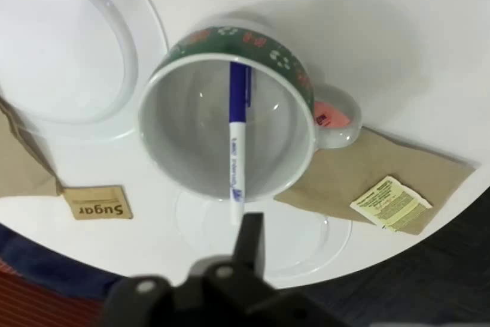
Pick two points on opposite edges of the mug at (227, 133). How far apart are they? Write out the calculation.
True size ~ 12.5 cm
Edge pixels: (181, 186), (296, 56)
Size in the image = sqrt((296 - 181)**2 + (186 - 56)**2) = 174 px
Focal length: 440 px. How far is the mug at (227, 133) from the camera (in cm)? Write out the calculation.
Depth = focal length * true size / size in the image = 440 * 12.5 / 174 = 31.6 cm
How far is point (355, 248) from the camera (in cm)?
49.8
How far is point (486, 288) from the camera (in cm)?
173.5
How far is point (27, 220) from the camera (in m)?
0.481
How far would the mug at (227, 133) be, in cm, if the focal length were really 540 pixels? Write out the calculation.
Depth = focal length * true size / size in the image = 540 * 12.5 / 174 = 38.8 cm
